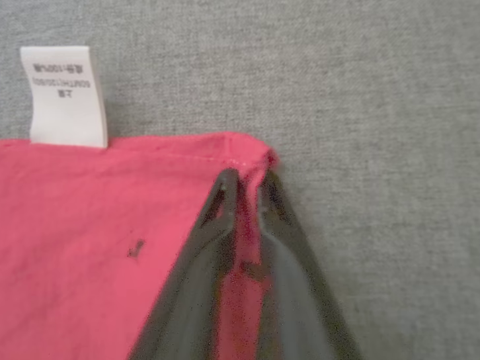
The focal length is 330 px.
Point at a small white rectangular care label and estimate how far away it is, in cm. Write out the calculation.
Location: (67, 122)
Opposite edges: (58, 46), (69, 144)
Apparent size = √((69 − 58)² + (144 − 46)²) = 99 px
Actual size ≈ 3.3 cm
Distance from the camera = focal length × actual size / apparent size = 330 × 3.3 / 99 = 11.0 cm
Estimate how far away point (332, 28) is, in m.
0.11
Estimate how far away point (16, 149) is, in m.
0.12
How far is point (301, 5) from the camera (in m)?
0.12
